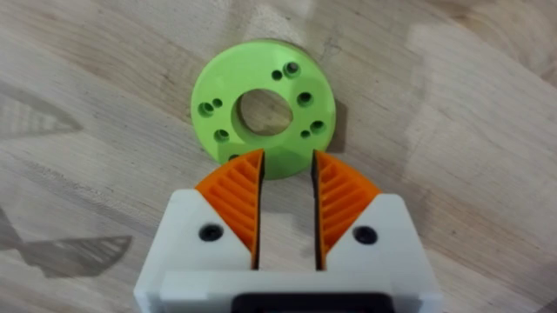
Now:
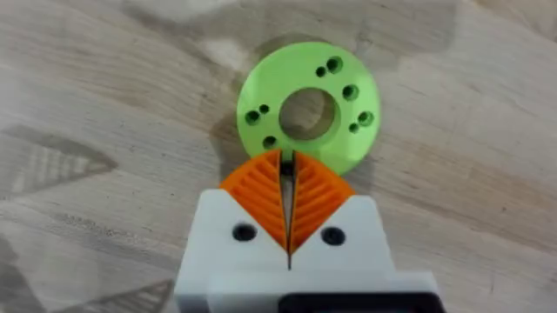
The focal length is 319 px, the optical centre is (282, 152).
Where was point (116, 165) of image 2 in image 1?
[81, 128]
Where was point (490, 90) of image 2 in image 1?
[461, 117]
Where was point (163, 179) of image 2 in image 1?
[124, 148]
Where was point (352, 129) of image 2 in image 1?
[303, 135]
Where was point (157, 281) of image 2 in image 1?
[118, 234]
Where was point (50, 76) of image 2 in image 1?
[19, 34]
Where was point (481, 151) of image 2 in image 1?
[440, 175]
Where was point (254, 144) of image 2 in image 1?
[206, 135]
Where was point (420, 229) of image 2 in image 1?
hidden
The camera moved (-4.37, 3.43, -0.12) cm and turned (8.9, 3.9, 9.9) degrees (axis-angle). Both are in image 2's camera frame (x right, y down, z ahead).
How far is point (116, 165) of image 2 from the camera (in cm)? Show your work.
Same point in image 1: (81, 128)
Lens distortion: small
With the camera's turn undone = (81, 128) rotated by (-8.9, -3.9, -9.9) degrees = (50, 216)
Parallax in x = 50 - 116 = -66 px
Pixels from centre = 50 - 282 = -232 px
Depth = (focal length · move right - pixels from centre · move ahead) / parallax = (319 · (-4.37) - (-232) · (-0.12)) / (-66) = (-1394.03 - 27.84) / (-66) = -1421.87 / (-66) = 21.5 cm
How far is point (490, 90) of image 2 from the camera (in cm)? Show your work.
Same point in image 1: (461, 117)
Lens distortion: small
With the camera's turn undone = (461, 117) rotated by (-8.9, -3.9, -9.9) degrees = (428, 140)
Parallax in x = 428 - 490 = -62 px
Pixels from centre = 428 - 282 = 146 px
Depth = (focal length · move right - pixels from centre · move ahead) / parallax = (319 · (-4.37) - 146 · (-0.12)) / (-62) = (-1394.03 - (-17.52)) / (-62) = -1376.51 / (-62) = 22.2 cm
